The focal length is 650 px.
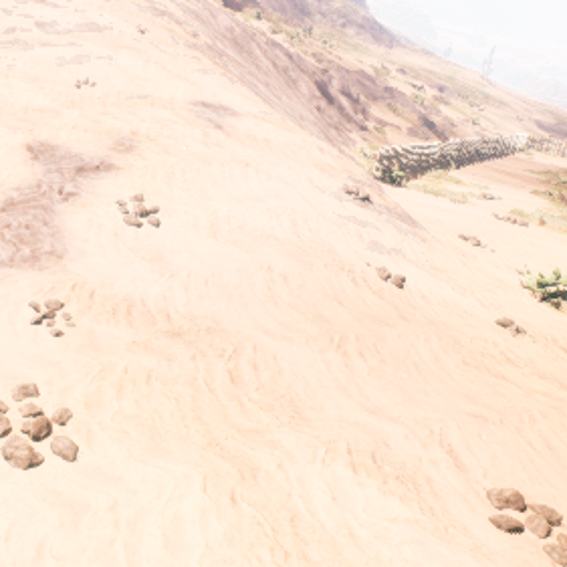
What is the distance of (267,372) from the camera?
6222mm

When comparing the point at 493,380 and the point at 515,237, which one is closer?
the point at 493,380

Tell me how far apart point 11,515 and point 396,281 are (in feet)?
21.3

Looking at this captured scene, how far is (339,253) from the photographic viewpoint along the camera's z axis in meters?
9.45

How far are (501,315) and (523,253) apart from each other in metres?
4.91

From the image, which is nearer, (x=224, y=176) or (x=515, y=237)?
(x=224, y=176)

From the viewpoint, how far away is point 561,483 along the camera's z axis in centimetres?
634

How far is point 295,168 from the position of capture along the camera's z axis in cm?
1149

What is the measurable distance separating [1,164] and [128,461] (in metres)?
5.70

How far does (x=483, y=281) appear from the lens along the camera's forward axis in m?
11.9

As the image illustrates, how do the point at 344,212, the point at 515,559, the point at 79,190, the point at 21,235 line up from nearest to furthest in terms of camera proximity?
the point at 515,559, the point at 21,235, the point at 79,190, the point at 344,212

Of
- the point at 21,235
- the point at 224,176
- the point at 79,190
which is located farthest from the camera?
the point at 224,176

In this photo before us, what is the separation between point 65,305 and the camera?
6.26 m

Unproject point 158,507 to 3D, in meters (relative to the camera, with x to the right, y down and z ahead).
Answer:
(-0.86, 1.48, 4.40)

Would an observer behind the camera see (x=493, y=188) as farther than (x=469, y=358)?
Yes

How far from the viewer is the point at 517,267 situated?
13.5 m

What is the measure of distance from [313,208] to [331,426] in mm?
5142

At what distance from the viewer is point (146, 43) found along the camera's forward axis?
13.8 m

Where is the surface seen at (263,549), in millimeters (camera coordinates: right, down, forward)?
(-167, 1685, 4360)

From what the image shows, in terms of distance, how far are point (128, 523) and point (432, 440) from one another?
9.84 feet

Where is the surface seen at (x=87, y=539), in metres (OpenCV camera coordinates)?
(-1.22, 1.56, 3.97)

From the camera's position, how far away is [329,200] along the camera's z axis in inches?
431

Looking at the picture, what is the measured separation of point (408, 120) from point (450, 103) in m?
9.52
